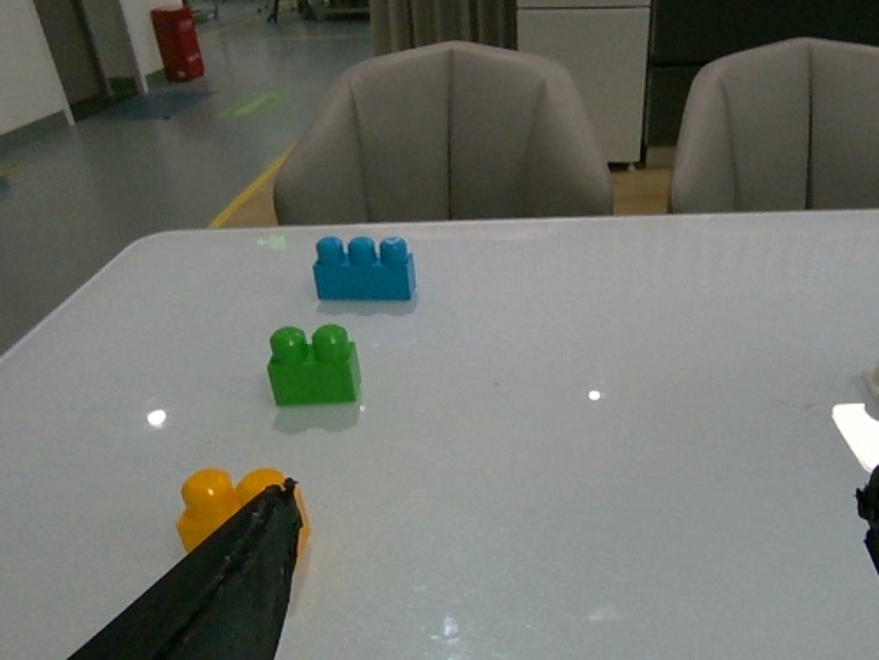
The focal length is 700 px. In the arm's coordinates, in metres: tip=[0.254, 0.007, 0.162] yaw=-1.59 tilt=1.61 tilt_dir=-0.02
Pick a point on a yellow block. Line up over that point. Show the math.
Yellow block: at (214, 501)
Spot straight below the gripper: below the image
Error right in the image ≈ -0.159 m
Error up in the image ≈ 0.216 m
Image right, in the arm's axes = (cos(yaw), sin(yaw)) = (cos(-1.59), sin(-1.59)) = (-0.019, -1.000)
Image up, in the arm's axes = (-sin(yaw), cos(yaw)) = (1.000, -0.019)
Move = error right × image right + error up × image up = -0.159 × (-0.019, -1.000) + 0.216 × (1.000, -0.019) = (0.219, 0.155) m
New position = tip + move = (0.254, 0.007) + (0.219, 0.155) = (0.473, 0.162) m
Distance to move = √(0.219² + 0.155²) = 0.268 m
Lined up already (within 0.02 m)? 0.268 ≥ 0.02, so no
